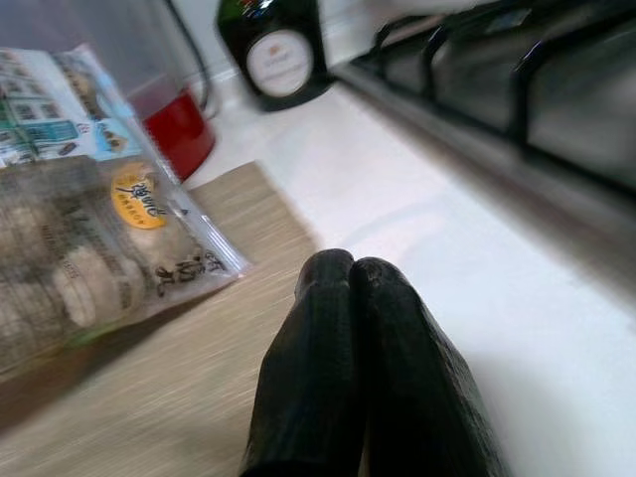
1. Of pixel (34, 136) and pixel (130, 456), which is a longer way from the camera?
pixel (34, 136)
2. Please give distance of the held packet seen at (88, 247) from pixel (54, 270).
0.014 metres
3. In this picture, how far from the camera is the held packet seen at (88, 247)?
0.151 metres
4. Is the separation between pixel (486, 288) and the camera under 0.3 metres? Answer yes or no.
yes
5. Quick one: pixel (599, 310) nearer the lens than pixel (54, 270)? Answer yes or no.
yes
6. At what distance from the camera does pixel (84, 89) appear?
0.199 metres
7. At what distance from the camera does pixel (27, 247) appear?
0.138 metres
